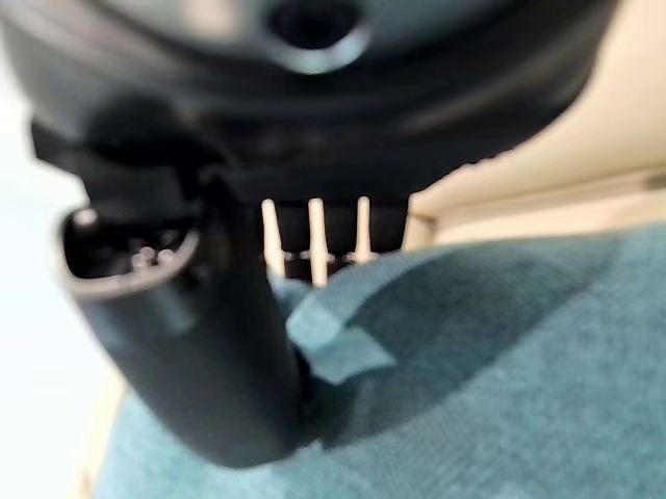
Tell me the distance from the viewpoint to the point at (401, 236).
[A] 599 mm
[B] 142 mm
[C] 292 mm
B
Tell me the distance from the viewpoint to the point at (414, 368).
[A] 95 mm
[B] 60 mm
A
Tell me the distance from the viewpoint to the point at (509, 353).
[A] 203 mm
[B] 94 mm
B
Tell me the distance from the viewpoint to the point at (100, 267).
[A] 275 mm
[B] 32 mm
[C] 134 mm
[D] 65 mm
D
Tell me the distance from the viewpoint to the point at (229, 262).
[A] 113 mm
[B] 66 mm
B
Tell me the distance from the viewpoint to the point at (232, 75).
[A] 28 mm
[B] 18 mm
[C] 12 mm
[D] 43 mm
D
